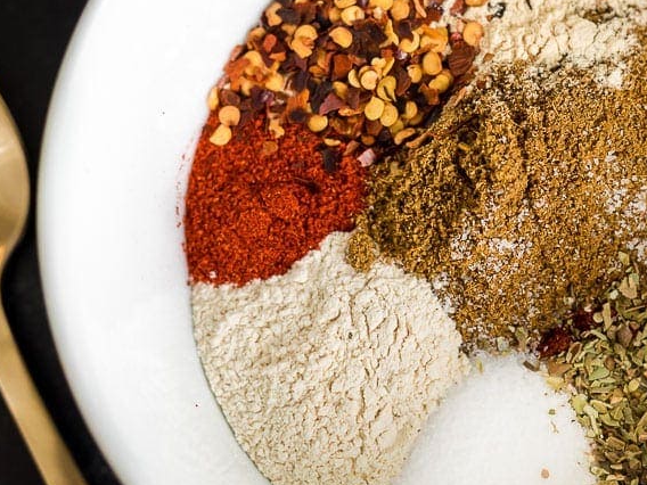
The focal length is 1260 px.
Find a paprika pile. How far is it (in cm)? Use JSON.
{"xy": [263, 202], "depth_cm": 21.4}
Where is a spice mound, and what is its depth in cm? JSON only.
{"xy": [523, 240], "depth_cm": 21.1}
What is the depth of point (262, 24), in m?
0.223
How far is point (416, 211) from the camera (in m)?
0.209
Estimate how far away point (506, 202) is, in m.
0.207
